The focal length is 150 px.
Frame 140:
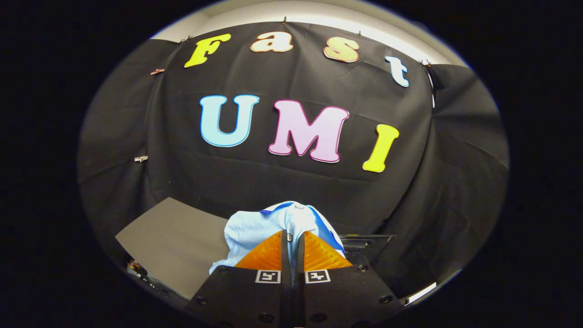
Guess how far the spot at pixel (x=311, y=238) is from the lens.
4.7 in.
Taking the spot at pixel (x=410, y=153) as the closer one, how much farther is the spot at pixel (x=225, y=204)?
6.5 in.
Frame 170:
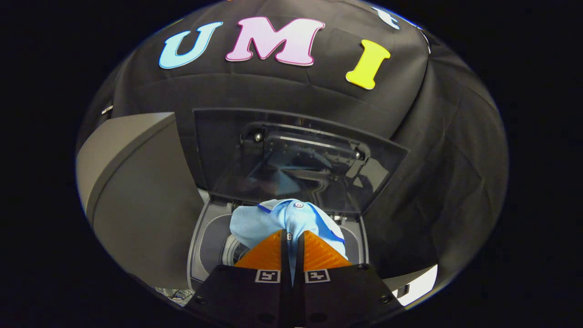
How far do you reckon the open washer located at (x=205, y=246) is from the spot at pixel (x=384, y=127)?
34.9 in.
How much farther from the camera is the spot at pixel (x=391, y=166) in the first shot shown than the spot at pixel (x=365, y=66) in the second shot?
11.9 in.
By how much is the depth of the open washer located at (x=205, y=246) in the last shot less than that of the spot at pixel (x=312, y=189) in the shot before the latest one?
22.5 in.
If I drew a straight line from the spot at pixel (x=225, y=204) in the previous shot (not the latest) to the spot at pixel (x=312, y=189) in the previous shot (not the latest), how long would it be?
21.9 in.
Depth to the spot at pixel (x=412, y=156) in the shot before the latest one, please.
27.3 in.
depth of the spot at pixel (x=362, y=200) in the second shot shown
11.8 in.
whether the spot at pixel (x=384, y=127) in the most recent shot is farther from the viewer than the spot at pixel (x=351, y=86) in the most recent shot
Yes.
